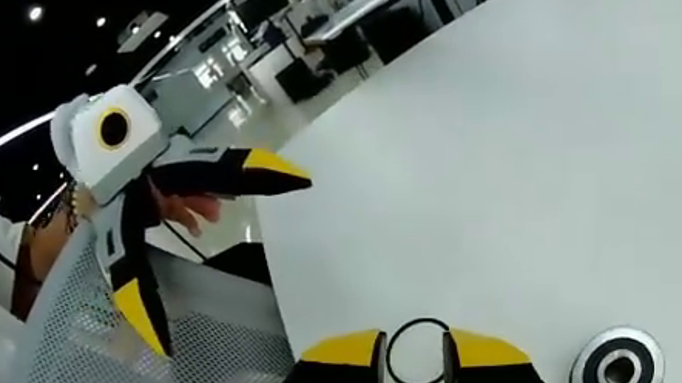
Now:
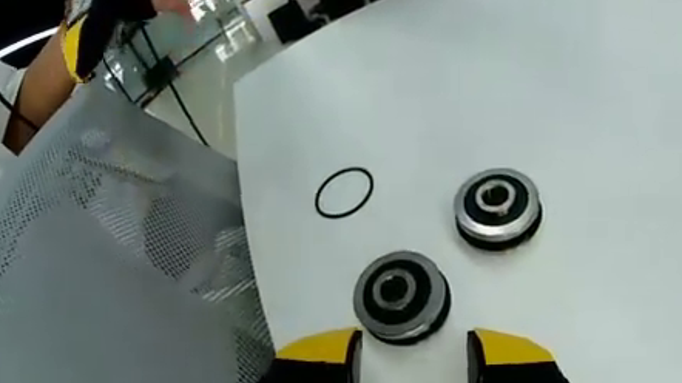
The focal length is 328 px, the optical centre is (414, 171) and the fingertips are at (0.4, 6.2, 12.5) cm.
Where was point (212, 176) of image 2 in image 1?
[238, 304]
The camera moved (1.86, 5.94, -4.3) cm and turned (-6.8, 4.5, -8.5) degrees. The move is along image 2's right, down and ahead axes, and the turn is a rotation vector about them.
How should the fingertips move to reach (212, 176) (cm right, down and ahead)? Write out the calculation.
Same point in image 1: (238, 304)
Lens distortion: too large to triangulate
Depth by eye ≈ 27.6 cm
Right of the camera ≈ -19.8 cm
Down from the camera ≈ 0.5 cm
From the fingertips = (right, down, depth) - fingertips = (-19.8, 0.5, 27.6) - (0.4, 6.2, 12.5) = (-20.2, -5.7, 15.1) cm
Would closing now pinch that exact spot? no
